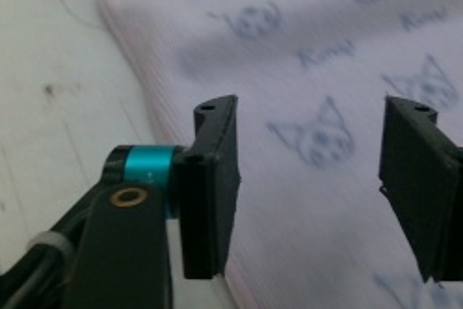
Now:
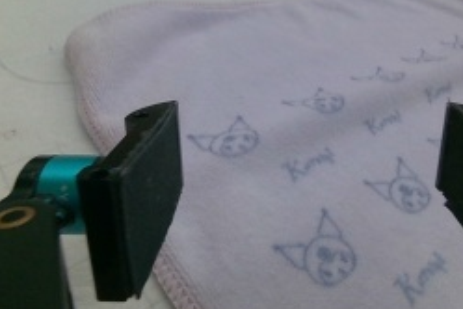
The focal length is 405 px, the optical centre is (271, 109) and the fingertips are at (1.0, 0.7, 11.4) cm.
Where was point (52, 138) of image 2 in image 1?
[116, 93]
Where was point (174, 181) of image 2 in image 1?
[234, 167]
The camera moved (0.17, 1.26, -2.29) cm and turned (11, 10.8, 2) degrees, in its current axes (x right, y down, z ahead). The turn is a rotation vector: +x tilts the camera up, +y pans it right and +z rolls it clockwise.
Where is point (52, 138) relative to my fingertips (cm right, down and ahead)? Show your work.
Same point in image 1: (116, 93)
Lens distortion: small
Without the rotation = (116, 93) rotated by (-11, -10.8, -2) degrees = (18, 181)
Shift in y = 181 - 138 = 43 px
Pixels from centre = 181 - 109 = 72 px
Depth = (focal length * move down - pixels from centre * move ahead) / shift = (405 * 1.26 - 72 * (-2.29)) / 43 = (510.3 - (-164.88)) / 43 = 675.18 / 43 = 15.7 cm
Right of the camera = (x - centre x) * depth / focal length = (52 - 271) * 15.7 / 405 = -8.5 cm
Down from the camera = (y - centre y) * depth / focal length = (138 - 109) * 15.7 / 405 = 1.1 cm
From the fingertips = (right, down, depth) - fingertips = (-8.5, 1.1, 15.7) - (1.0, 0.7, 11.4) = (-9.5, 0.4, 4.3) cm
Is that point where the fingertips would close? no
